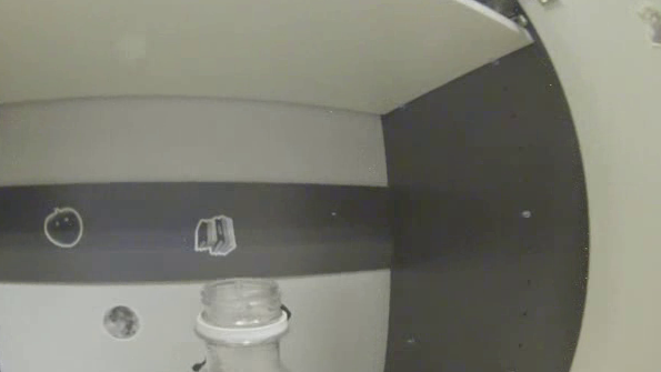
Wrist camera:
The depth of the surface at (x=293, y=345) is 0.390 metres.
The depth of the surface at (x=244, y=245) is 0.383 metres.
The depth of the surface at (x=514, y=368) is 0.266 metres.
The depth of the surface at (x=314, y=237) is 0.426 metres.
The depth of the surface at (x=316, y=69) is 0.359 metres.
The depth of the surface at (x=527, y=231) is 0.292 metres.
